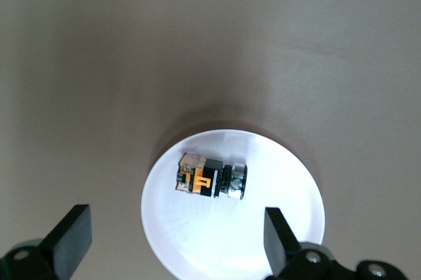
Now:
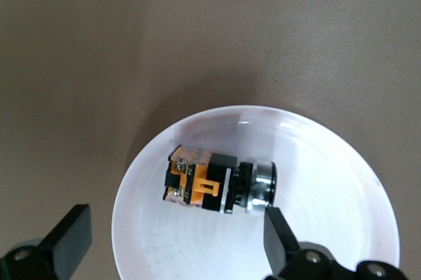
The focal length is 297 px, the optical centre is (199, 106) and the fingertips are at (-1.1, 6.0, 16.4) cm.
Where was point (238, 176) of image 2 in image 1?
[222, 175]
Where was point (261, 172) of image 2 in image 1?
[237, 171]
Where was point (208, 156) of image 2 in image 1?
[203, 161]
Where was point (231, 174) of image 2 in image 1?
[217, 173]
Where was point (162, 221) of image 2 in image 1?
[174, 203]
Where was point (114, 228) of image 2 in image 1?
[142, 208]
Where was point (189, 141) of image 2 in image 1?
[191, 150]
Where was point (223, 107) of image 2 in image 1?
[215, 130]
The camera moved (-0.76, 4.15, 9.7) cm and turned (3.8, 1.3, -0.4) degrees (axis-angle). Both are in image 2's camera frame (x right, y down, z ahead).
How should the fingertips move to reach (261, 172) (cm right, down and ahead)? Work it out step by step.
In image 1: (237, 171)
Lens distortion: small
With the camera's turn undone = (237, 171) rotated by (-3.8, -1.3, 0.4) degrees = (230, 192)
Shift in x = 230 − 261 = -31 px
Pixels from centre = 230 − 199 = 31 px
Depth = (focal length × move right − pixels from centre × move ahead) / shift = (297 × (-0.76) − 31 × 9.7) / (-31) = (-225.72 − 300.7) / (-31) = -526.42 / (-31) = 17.0 cm
Right of the camera = (x − centre x) × depth / focal length = (261 − 199) × 17.0 / 297 = 3.5 cm
Down from the camera = (y − centre y) × depth / focal length = (172 − 106) × 17.0 / 297 = 3.8 cm
From the fingertips = (right, down, depth) − fingertips = (3.5, 3.8, 17.0) − (-1.1, 6.0, 16.4) = (4.6, -2.2, 0.6) cm
Between the fingers? no
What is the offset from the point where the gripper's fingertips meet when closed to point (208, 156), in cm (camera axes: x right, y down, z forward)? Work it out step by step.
In image 1: (203, 161)
Lens distortion: small
With the camera's turn undone = (203, 161) rotated by (-3.8, -1.3, 0.4) degrees = (196, 182)
Shift in y = 182 − 156 = 26 px
Pixels from centre = 182 − 106 = 76 px
Depth = (focal length × move down − pixels from centre × move ahead) / shift = (297 × 4.15 − 76 × 9.7) / 26 = (1232.55 − 737.2) / 26 = 495.35 / 26 = 19.1 cm
Right of the camera = (x − centre x) × depth / focal length = (208 − 199) × 19.1 / 297 = 0.6 cm
Down from the camera = (y − centre y) × depth / focal length = (156 − 106) × 19.1 / 297 = 3.2 cm
From the fingertips = (right, down, depth) − fingertips = (0.6, 3.2, 19.1) − (-1.1, 6.0, 16.4) = (1.7, -2.8, 2.7) cm
Between the fingers? no
